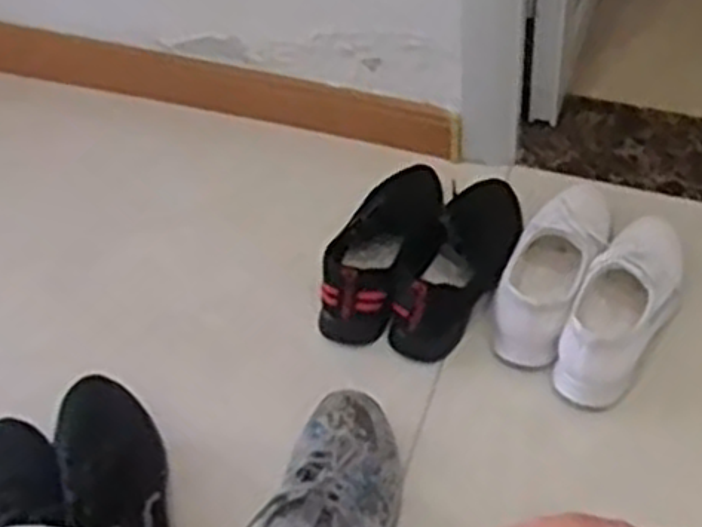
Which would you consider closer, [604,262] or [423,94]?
[604,262]

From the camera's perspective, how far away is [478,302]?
1084 mm

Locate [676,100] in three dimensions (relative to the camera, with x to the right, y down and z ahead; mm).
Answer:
(474, -238, 1404)

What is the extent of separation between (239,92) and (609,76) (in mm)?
535

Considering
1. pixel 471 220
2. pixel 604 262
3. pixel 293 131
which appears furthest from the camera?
pixel 293 131

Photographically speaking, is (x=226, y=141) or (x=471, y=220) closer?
(x=471, y=220)

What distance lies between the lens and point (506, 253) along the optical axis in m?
1.111

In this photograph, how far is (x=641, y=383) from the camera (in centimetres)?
107.4

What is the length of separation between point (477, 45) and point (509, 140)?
15.3cm

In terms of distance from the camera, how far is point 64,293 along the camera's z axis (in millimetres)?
1207

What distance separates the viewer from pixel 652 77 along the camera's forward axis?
1422 millimetres

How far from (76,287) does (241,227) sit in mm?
199

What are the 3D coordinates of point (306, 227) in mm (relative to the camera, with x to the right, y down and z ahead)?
(-52, -43, 1208)

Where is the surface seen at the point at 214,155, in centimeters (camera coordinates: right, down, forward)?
(-17.7, -14.3, 132.8)

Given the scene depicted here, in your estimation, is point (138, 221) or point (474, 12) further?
point (138, 221)

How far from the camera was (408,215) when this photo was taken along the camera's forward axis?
1.125m

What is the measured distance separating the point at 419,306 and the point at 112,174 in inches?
19.82

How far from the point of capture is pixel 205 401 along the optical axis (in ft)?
3.582

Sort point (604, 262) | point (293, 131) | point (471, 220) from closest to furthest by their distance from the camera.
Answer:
point (604, 262) → point (471, 220) → point (293, 131)

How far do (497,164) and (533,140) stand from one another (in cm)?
6.7

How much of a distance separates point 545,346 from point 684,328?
0.189 metres

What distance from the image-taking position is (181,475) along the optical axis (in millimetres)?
1035

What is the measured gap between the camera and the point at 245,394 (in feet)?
3.566
